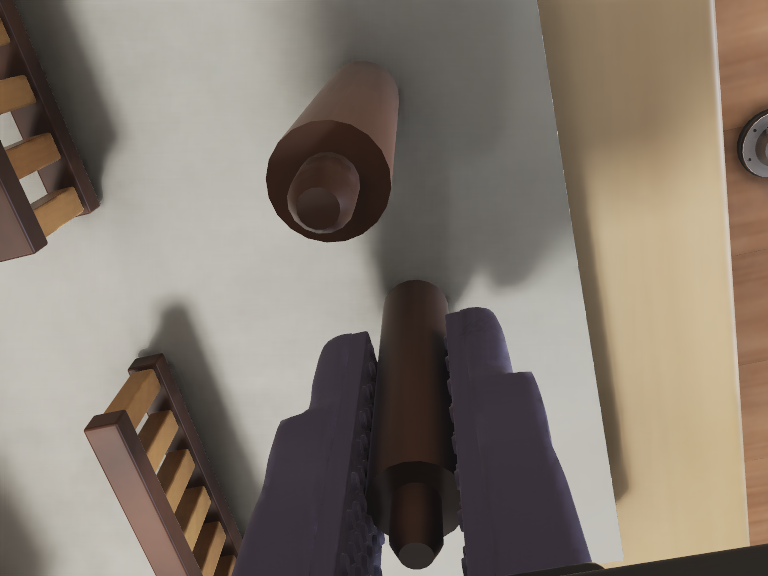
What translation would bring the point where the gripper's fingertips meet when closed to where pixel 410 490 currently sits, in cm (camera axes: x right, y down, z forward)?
(-0.3, 1.5, -4.5)

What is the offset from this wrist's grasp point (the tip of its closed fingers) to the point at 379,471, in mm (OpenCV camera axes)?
(-8, 12, -44)

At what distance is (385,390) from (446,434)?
1.8cm

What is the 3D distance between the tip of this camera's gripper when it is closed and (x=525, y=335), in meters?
0.037

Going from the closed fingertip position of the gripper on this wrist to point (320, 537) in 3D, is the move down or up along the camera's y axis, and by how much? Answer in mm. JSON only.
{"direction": "down", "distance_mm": 17}

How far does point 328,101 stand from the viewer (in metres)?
0.101

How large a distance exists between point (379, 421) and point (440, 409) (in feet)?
0.035

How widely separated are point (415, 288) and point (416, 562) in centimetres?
7.6

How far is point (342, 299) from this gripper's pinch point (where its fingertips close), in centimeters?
3.1

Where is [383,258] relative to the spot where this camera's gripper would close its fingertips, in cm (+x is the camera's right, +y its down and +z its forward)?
(-0.7, -2.3, 1.7)

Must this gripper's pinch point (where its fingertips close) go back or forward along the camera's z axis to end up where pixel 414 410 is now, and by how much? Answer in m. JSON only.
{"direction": "back", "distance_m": 0.033}

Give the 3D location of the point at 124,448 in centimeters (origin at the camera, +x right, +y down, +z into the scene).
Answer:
(-5.7, 3.5, 15.4)

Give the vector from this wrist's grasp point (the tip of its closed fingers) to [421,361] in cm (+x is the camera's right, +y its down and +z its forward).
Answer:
(0.0, -0.2, -1.8)

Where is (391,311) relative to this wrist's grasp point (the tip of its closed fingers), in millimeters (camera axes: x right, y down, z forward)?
(-5, -10, 8)

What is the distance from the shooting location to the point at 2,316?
0.586 feet

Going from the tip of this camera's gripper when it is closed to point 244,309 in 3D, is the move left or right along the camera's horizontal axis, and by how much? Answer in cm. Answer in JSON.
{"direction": "left", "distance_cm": 4.2}

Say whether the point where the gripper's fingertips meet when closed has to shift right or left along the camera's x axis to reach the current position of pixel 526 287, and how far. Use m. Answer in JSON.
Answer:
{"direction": "right", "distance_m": 0.027}

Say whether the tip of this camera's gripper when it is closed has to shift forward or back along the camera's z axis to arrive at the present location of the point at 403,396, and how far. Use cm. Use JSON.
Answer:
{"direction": "back", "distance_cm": 2.8}

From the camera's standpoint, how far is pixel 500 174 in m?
0.160

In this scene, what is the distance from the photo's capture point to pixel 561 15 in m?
0.164
